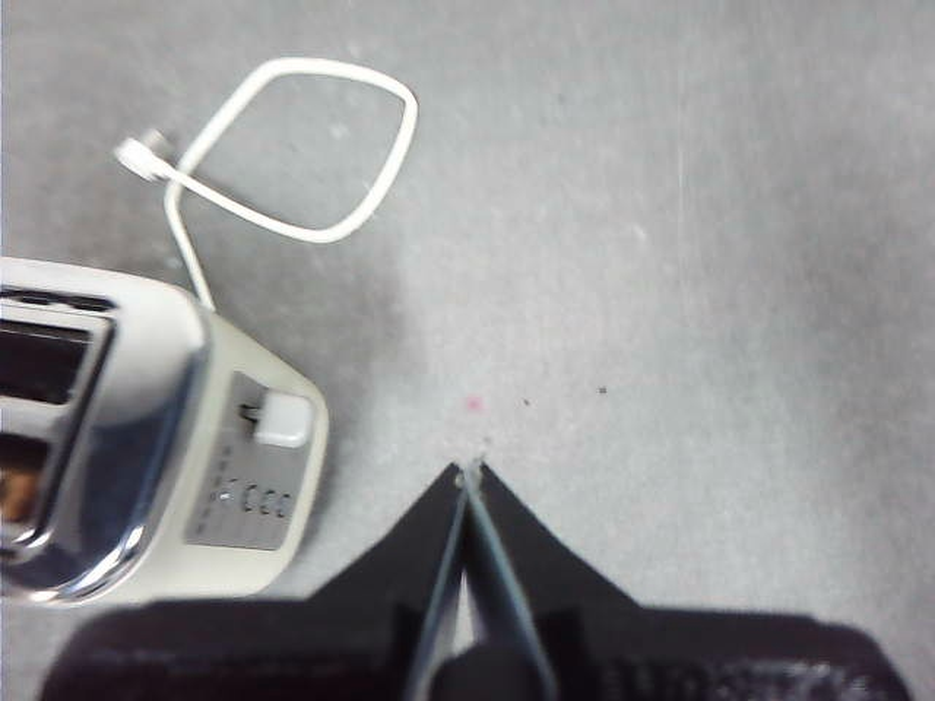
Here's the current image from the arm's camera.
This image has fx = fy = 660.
Measured along the approach axis, the fingertips are short of the button @ (279,421) by 0.166 meters.
The left-right offset of the button @ (279,421) with respect to the end effector is 0.095 meters left.
